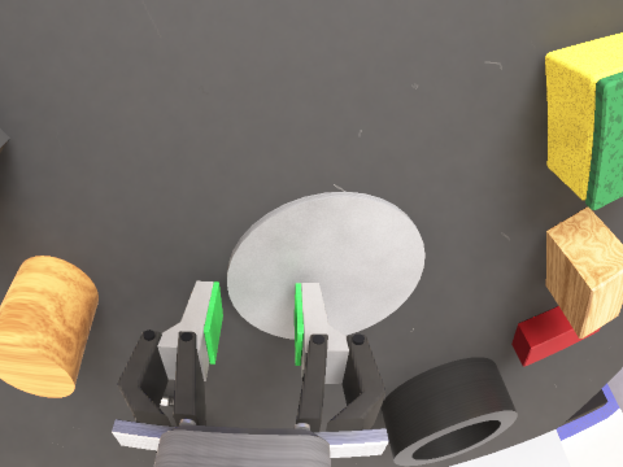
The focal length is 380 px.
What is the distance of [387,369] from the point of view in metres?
0.251

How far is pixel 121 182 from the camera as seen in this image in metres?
0.133

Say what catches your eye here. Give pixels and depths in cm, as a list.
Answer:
- coaster (329,252): 16.6 cm
- sponge (618,112): 10.2 cm
- cylinder (42,327): 12.3 cm

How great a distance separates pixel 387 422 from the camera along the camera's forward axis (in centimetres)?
27.5

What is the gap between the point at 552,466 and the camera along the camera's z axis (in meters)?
0.511

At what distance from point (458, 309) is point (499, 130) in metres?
0.116

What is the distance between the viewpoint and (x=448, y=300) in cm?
21.1

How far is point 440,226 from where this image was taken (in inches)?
6.79

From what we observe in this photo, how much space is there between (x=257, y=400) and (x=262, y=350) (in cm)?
6.7

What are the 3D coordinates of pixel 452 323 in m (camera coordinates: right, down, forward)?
(0.090, 0.057, 0.228)

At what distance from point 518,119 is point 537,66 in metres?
0.025

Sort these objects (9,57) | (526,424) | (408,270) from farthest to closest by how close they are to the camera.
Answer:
(526,424) > (408,270) > (9,57)

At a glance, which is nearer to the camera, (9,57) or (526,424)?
(9,57)

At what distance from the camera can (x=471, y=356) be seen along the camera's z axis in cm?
26.3

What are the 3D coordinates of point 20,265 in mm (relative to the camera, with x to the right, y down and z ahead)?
(-142, 16, 149)

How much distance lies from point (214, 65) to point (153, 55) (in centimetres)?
2.0

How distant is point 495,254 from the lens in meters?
0.192
